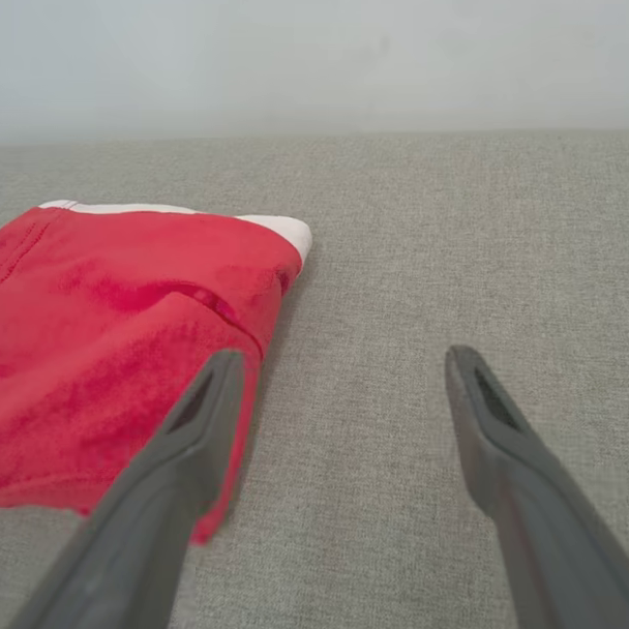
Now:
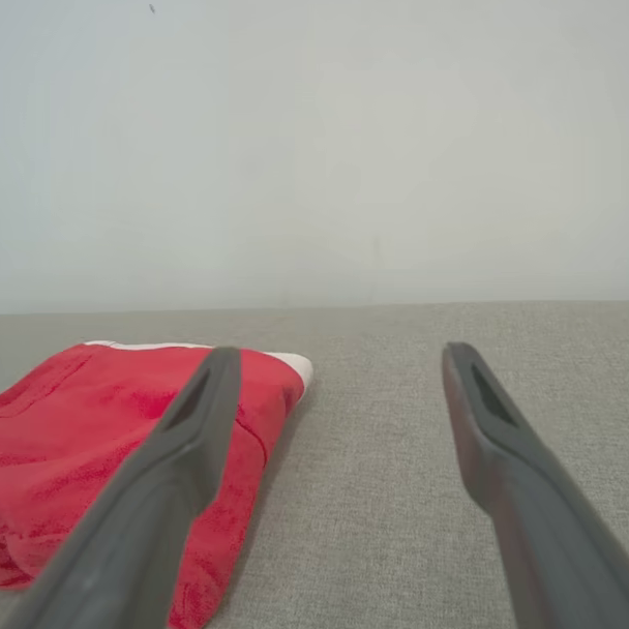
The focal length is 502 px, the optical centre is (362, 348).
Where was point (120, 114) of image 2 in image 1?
out of view
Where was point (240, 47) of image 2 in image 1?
out of view
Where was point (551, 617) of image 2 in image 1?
on the gripper
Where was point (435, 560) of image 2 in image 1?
[450, 468]
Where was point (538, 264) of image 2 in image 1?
[582, 74]
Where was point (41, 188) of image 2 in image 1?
out of view
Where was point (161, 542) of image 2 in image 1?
on the gripper
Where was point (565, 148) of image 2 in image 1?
out of view
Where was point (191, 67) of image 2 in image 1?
out of view
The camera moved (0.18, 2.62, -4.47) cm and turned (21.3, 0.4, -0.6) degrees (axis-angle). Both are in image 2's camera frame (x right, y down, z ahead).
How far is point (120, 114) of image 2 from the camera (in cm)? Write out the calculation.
Same point in image 1: out of view, so can't triangulate
Estimated depth ≈ 51.4 cm
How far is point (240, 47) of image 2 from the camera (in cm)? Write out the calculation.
Same point in image 1: out of view, so can't triangulate
Estimated depth ≈ 46.1 cm
